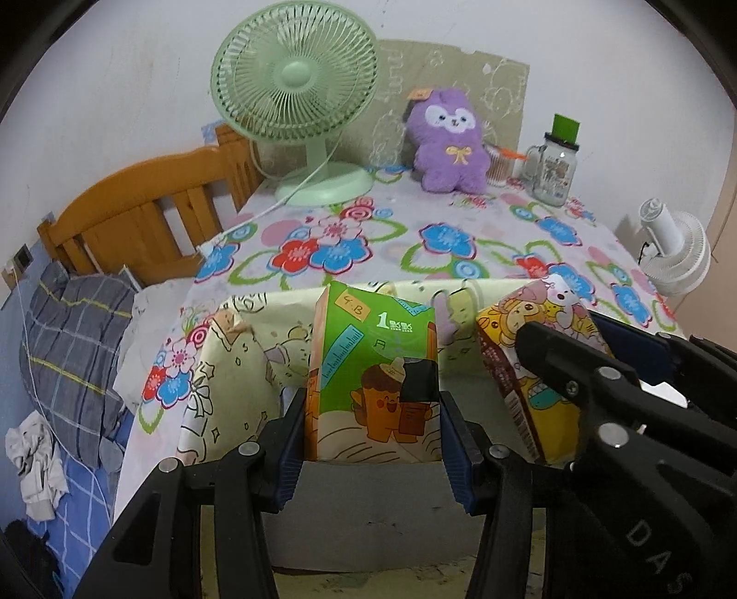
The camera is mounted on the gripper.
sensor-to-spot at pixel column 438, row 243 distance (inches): 13
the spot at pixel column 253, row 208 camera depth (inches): 17
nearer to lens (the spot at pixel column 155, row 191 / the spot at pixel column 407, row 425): spot at pixel column 407, row 425
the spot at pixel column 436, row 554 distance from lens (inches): 5
